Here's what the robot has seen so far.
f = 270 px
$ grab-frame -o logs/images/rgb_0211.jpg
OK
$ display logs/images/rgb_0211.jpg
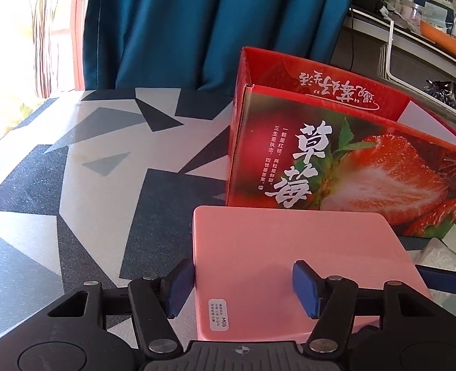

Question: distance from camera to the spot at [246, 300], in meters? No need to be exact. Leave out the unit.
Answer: 0.14

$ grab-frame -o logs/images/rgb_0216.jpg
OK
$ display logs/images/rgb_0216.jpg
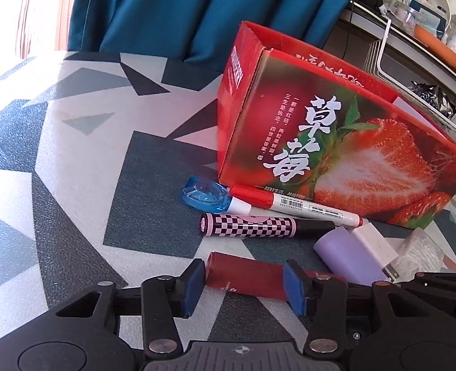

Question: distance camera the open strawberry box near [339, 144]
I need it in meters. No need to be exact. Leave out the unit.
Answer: 0.22

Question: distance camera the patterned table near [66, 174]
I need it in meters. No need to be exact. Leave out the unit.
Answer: 0.20

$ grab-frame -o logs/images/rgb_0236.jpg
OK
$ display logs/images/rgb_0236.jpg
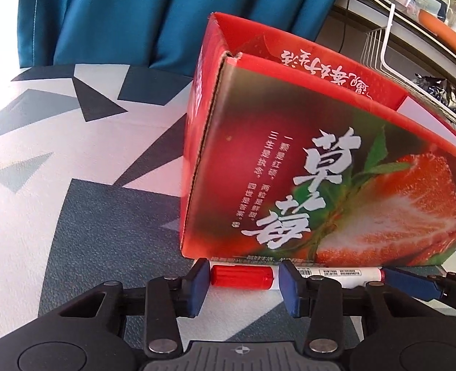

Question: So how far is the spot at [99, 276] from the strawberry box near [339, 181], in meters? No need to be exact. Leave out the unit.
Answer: 0.15

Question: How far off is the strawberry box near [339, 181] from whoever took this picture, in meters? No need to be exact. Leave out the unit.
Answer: 0.14

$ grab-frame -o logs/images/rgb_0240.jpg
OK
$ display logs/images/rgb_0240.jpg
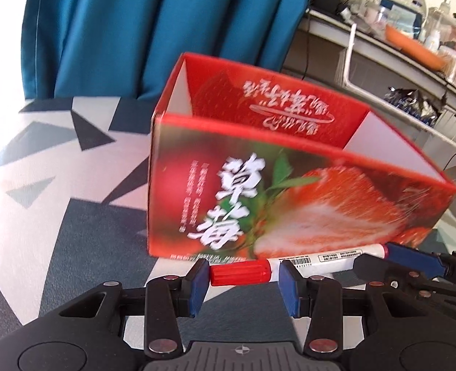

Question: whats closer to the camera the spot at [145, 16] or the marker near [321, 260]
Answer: marker near [321, 260]

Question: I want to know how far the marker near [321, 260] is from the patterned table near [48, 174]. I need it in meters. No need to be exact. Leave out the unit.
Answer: 0.30

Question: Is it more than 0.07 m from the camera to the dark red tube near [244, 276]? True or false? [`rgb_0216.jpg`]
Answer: true

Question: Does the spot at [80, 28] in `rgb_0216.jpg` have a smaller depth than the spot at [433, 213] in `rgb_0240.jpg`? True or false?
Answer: false

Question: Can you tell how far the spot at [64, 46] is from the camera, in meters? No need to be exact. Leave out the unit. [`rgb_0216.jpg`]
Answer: 0.43

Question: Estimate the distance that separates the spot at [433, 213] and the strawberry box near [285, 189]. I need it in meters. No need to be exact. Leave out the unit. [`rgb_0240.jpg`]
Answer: 0.18

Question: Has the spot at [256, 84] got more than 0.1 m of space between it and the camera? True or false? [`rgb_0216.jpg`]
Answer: true

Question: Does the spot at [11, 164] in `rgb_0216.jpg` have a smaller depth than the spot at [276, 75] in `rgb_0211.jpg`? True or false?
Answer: true

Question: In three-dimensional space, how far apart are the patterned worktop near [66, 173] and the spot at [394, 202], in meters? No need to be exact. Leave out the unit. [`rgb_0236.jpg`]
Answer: 0.25

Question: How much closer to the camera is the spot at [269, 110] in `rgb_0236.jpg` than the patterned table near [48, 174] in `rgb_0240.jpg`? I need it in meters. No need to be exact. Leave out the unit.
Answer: 0.16

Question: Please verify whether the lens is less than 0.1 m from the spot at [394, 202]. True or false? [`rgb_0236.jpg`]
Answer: false

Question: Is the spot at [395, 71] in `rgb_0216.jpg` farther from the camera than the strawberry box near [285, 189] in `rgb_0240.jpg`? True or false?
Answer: true

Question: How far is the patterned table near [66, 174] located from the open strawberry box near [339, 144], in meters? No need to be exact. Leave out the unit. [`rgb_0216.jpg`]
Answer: 0.23

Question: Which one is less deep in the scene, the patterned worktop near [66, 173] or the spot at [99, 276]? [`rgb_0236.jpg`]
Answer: spot at [99, 276]

